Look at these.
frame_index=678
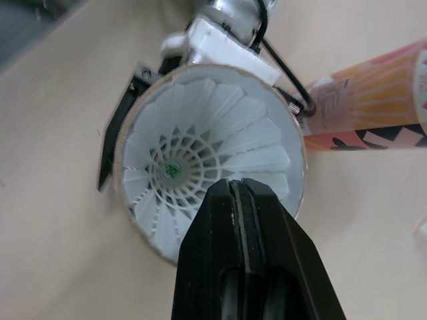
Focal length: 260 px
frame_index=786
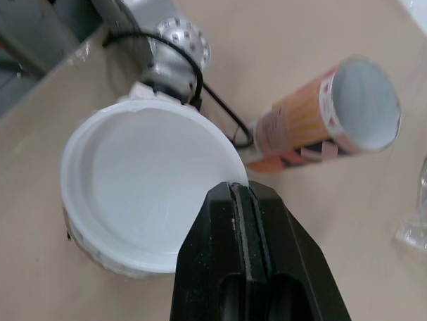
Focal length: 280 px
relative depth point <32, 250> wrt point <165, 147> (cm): 11.1
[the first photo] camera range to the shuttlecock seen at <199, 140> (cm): 15.8
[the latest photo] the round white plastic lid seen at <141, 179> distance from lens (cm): 10.5
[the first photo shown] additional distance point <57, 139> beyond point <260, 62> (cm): 3.0
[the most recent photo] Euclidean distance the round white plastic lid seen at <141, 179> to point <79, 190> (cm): 2.2
